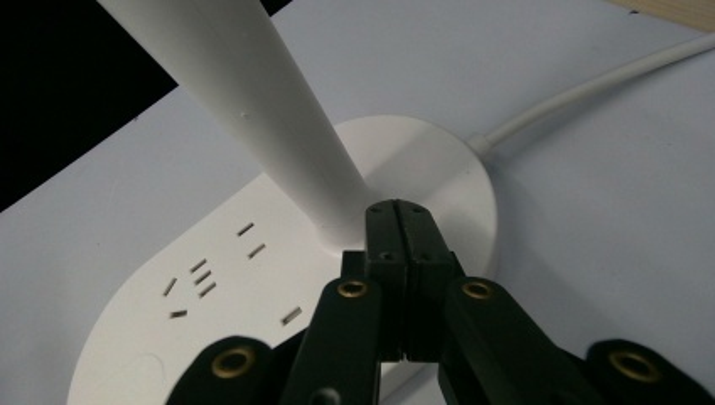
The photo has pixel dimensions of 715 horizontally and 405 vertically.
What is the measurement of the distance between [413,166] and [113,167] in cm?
23.4

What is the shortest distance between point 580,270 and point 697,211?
0.045 m

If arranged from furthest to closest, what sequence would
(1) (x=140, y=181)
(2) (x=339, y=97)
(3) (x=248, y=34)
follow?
(1) (x=140, y=181)
(2) (x=339, y=97)
(3) (x=248, y=34)

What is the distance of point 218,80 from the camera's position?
7.0cm

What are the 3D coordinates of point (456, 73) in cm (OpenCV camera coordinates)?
(5.5, -7.1, 20.3)

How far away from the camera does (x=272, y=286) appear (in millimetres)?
136

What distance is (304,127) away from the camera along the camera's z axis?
0.086m

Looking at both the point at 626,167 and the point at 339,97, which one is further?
the point at 339,97

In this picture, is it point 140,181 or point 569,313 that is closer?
point 569,313

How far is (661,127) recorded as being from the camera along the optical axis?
0.493ft

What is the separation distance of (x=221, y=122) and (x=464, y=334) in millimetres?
65

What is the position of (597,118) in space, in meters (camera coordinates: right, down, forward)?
(0.107, -0.037, 0.161)

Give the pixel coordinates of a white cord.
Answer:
(591, 90)

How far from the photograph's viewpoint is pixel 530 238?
145 millimetres

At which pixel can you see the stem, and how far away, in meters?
[253, 108], 0.076 meters

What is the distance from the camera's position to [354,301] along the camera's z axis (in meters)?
0.065

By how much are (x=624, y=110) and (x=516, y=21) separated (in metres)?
0.083

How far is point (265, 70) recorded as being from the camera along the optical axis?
0.072 meters

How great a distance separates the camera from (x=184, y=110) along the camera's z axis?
271mm
